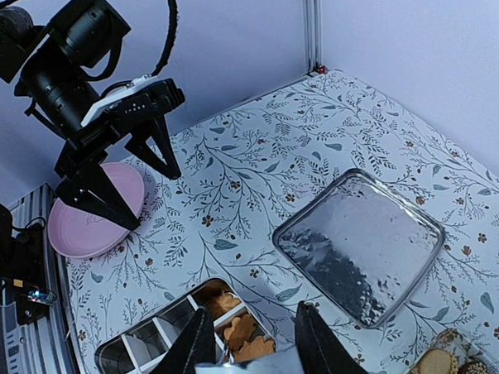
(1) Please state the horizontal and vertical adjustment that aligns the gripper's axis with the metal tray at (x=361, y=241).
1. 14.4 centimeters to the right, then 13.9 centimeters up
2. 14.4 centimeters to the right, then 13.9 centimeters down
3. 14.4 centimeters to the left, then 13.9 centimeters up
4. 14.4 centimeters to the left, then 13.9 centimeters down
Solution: 2
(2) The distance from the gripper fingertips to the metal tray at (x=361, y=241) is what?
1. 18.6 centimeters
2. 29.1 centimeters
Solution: 2
